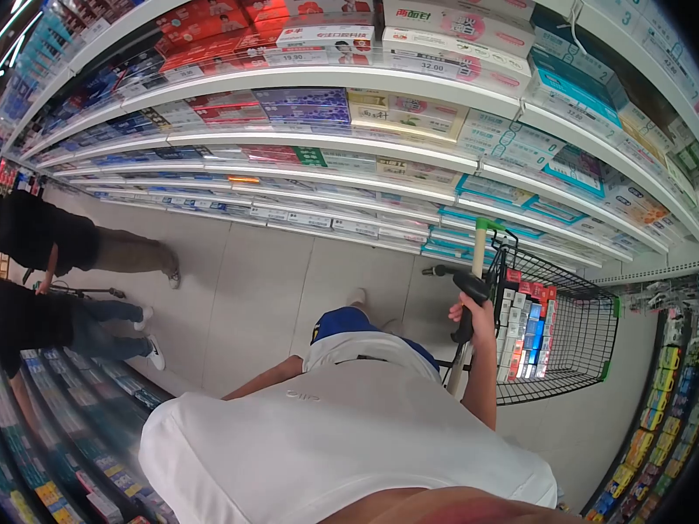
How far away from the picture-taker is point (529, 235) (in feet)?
2.793

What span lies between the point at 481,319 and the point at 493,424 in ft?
0.733

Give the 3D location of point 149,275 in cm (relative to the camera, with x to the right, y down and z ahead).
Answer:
(-148.3, 10.8, 160.0)

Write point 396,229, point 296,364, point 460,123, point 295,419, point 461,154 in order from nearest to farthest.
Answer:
point 295,419 < point 460,123 < point 461,154 < point 296,364 < point 396,229

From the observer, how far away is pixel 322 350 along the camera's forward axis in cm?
58.2

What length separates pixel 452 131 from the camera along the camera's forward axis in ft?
1.535

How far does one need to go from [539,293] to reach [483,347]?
54.8 centimetres

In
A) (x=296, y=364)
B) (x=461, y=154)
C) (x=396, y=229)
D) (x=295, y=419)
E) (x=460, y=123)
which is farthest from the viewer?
(x=396, y=229)

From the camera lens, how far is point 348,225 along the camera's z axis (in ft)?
4.247

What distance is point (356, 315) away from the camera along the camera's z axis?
808 mm

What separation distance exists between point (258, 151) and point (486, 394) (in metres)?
0.855

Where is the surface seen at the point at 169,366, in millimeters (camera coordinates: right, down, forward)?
(-1297, 775, 1527)

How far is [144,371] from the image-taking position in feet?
4.766

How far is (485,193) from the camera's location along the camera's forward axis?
2.195 feet

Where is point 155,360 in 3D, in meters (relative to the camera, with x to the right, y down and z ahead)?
(-1.399, 0.734, 1.495)

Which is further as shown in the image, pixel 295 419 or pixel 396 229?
pixel 396 229

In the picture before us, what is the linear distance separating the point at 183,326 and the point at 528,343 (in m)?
1.978

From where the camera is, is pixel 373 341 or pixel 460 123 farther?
pixel 373 341

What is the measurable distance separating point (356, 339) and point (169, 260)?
5.270ft

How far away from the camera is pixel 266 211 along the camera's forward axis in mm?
1338

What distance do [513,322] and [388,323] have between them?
2.392 feet

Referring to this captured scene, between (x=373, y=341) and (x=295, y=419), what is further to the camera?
(x=373, y=341)

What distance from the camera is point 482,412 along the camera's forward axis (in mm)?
421
